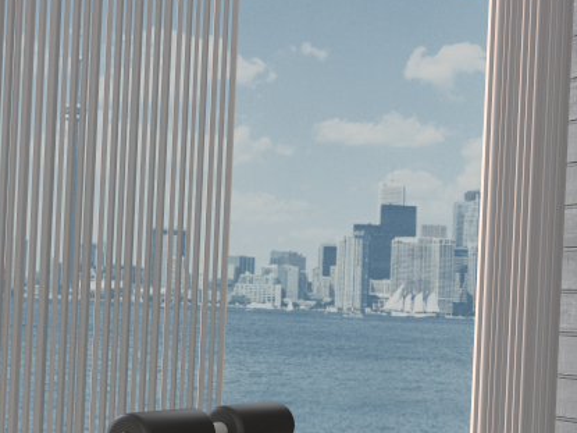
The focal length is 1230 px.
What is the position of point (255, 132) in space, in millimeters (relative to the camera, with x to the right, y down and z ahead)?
(-859, -2186, 33136)

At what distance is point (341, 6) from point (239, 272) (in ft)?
24.8

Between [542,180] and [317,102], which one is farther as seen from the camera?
[317,102]

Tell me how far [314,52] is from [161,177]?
3012 centimetres

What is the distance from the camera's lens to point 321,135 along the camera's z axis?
33.1 meters

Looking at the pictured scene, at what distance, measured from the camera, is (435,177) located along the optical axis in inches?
1299

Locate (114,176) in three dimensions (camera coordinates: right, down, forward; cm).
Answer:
(-47, -11, 346)

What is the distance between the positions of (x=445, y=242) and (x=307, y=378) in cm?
515

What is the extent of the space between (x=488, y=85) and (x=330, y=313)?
28.8m

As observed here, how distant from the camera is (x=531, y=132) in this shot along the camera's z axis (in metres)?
4.19

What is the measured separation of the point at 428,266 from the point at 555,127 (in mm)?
28763

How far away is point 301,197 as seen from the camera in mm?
32994

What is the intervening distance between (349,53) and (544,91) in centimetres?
2932

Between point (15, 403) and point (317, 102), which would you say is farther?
point (317, 102)

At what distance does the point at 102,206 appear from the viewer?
3.42 m

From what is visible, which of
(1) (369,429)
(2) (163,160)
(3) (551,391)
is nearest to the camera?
(2) (163,160)

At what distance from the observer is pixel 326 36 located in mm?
33337

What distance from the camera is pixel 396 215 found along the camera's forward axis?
32.9 meters

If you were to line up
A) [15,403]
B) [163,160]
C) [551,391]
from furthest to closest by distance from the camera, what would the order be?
[551,391] > [163,160] > [15,403]

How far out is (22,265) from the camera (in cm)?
333

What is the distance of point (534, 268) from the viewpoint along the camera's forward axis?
4193 mm

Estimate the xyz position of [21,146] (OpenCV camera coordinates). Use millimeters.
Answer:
(-694, -178, 3322)
